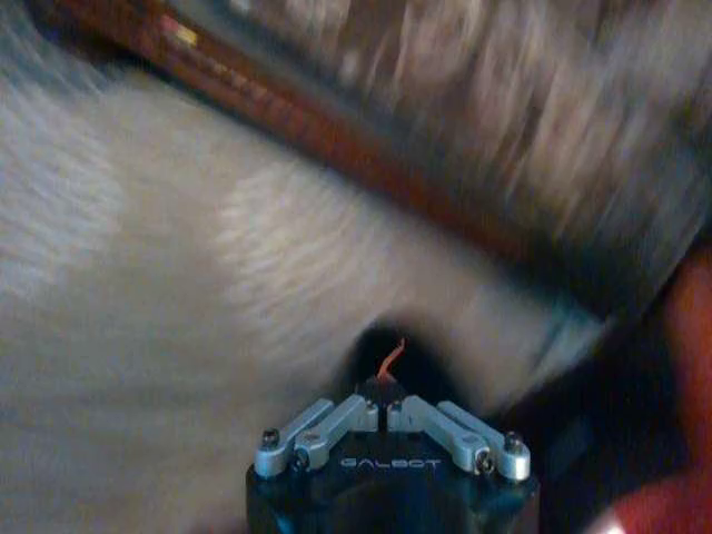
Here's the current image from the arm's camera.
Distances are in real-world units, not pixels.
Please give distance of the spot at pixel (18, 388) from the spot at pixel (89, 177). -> 24.2 centimetres
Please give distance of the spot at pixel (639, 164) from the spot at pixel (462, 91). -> 47.9 centimetres
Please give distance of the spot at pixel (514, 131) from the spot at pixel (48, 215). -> 74.9 centimetres
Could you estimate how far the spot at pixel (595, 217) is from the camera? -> 80.4 centimetres
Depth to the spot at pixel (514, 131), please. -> 66.4 centimetres
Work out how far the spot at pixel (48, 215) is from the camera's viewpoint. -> 50.2 centimetres
